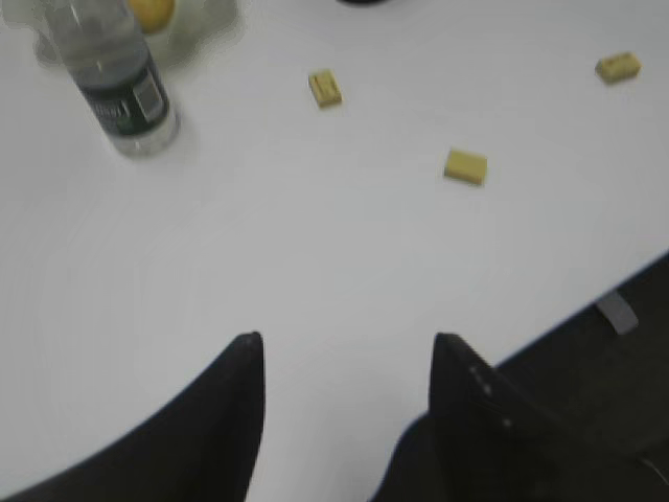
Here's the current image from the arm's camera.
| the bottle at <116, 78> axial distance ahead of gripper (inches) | 11.0 |
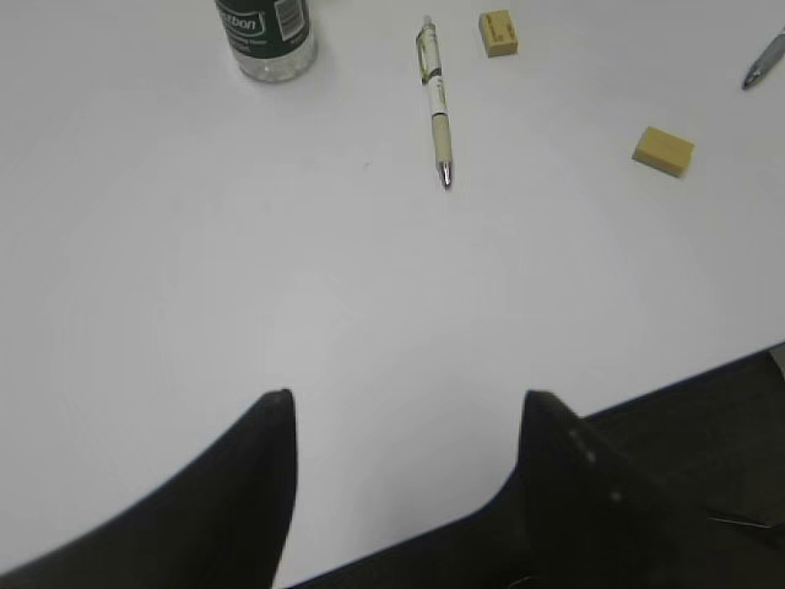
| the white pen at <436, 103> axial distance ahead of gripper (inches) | 12.7 |
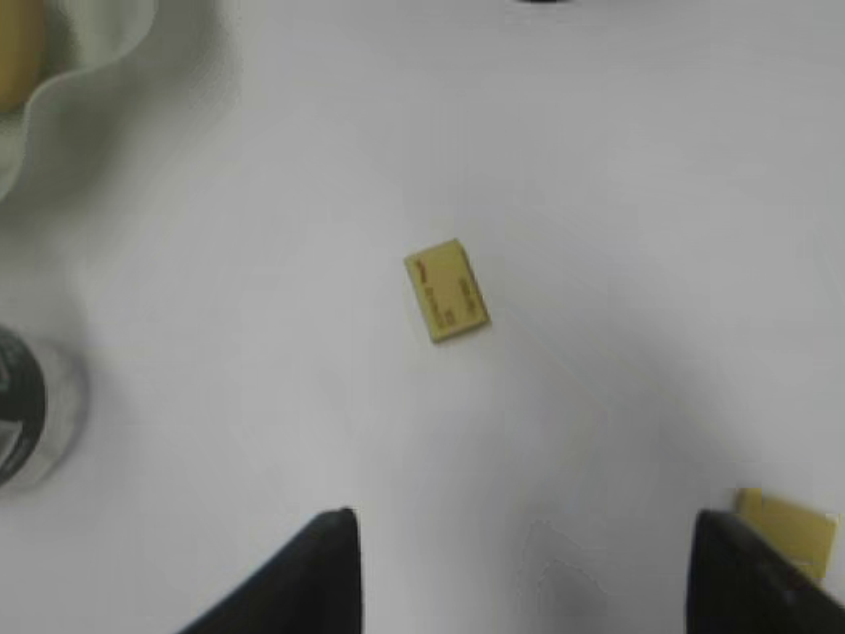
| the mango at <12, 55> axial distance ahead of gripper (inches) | 7.6 |
